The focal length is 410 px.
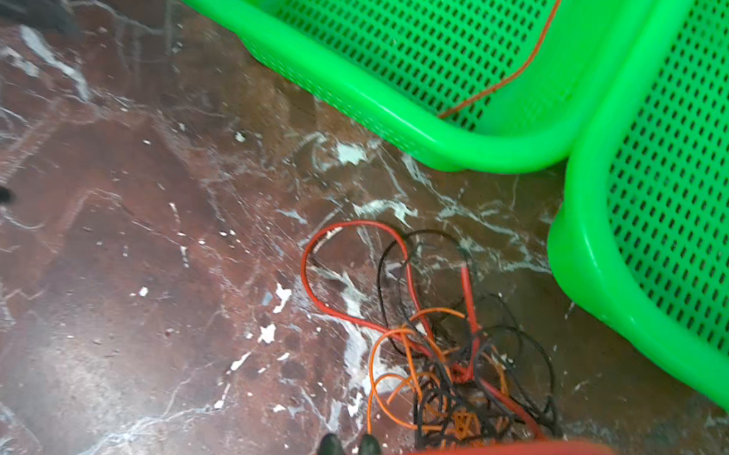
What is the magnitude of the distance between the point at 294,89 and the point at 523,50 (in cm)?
17.1

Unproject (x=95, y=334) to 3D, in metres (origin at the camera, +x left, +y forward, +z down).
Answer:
(0.166, 0.247, 0.061)

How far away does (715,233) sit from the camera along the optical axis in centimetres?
27.8

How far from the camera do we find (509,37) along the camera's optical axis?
0.31 meters

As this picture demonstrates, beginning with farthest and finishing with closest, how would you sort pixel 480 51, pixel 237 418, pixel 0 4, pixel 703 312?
pixel 480 51 > pixel 703 312 > pixel 237 418 > pixel 0 4

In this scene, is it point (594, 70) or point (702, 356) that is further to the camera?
point (594, 70)

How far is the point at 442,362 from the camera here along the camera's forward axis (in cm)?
25.4

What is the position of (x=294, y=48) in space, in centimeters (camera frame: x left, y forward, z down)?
(3.3, 19.1, -7.9)

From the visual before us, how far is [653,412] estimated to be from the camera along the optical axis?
0.26 metres

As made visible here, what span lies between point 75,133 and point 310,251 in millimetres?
184

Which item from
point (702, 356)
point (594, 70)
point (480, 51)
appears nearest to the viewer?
point (702, 356)

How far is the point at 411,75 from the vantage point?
296mm

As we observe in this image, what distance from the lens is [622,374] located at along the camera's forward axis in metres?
0.26

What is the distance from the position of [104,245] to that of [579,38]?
32.3 cm

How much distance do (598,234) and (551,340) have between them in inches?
4.52

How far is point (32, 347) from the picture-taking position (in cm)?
24.3

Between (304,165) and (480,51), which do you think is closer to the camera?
(304,165)

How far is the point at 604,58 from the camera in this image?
201mm

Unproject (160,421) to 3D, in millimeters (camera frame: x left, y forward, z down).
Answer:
(120, 237, 106)

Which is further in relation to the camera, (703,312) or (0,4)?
(703,312)

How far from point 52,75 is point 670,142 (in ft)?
1.43

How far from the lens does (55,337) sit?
0.24m

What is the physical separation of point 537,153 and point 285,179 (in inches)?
6.31
